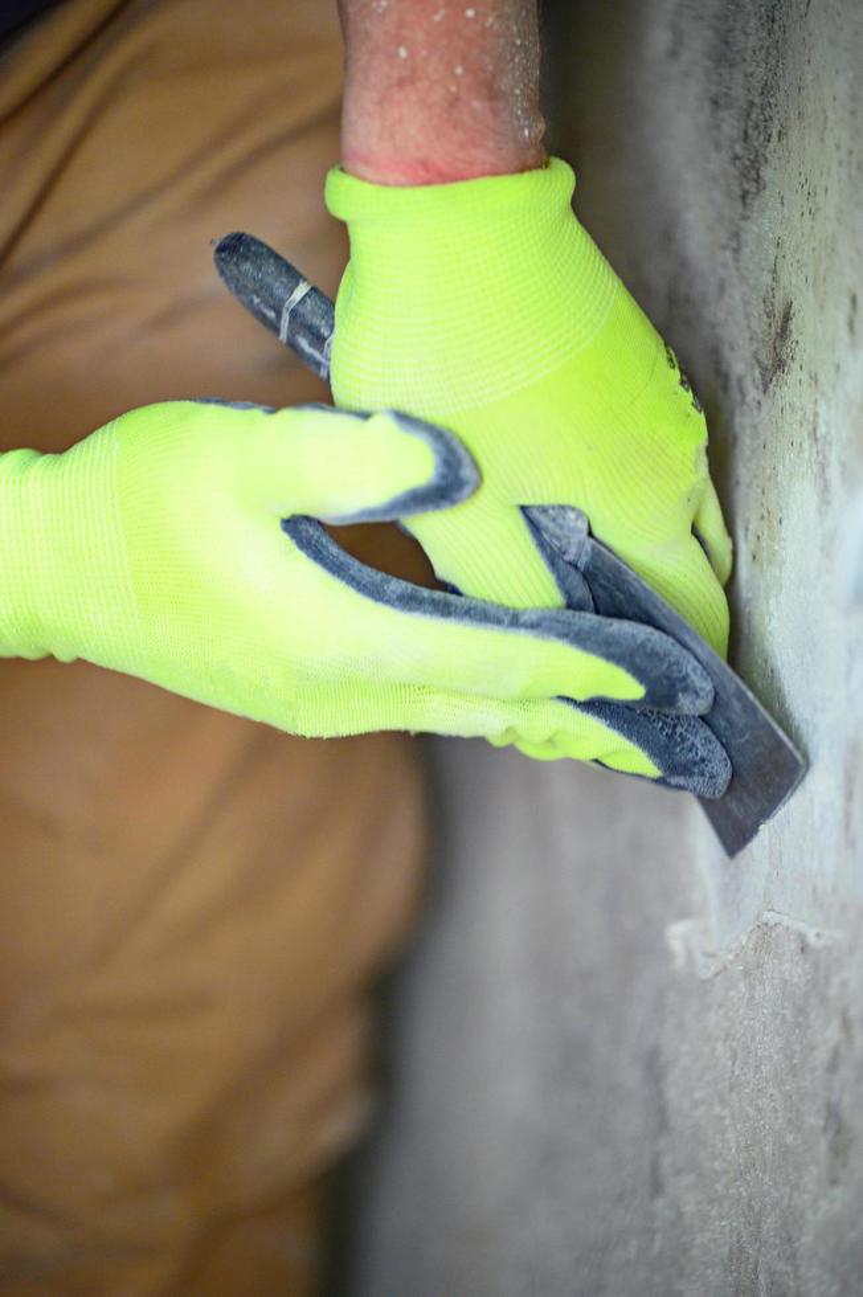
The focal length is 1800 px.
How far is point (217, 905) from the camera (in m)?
0.618
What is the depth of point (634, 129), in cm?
62.7
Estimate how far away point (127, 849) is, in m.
0.600
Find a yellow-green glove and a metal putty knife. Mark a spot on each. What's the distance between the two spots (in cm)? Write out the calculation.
Yellow-green glove: at (530, 387), depth ≈ 50.6 cm
Metal putty knife: at (575, 541), depth ≈ 52.7 cm
Gap across the image ≈ 4.5 cm
Depth gap = 52.7 − 50.6 = 2.1 cm
Distance = √(gap across the image² + depth gap²) = √(4.5² + 2.1²) = 5.0 cm
